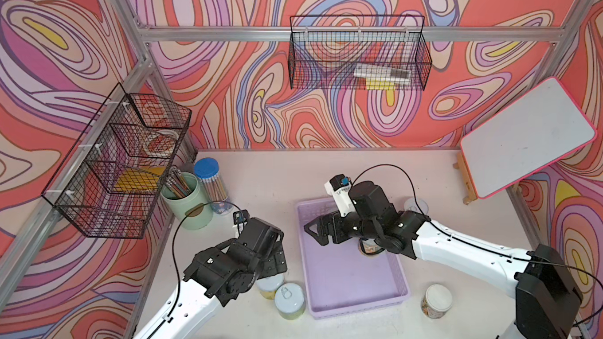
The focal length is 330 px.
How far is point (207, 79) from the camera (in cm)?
103.9
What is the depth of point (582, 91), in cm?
86.1
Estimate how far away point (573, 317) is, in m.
0.47
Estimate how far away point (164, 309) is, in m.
0.46
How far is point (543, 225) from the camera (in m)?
1.04
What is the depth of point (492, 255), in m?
0.50
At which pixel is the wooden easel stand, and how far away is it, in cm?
(472, 195), 103.5 cm
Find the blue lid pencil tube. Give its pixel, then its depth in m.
(206, 169), 0.908 m
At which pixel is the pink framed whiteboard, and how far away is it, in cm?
(498, 153), 110.3 cm
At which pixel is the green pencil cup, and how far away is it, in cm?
(183, 194), 93.9 cm
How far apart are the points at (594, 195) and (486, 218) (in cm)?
27.8
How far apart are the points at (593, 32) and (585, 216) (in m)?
0.48
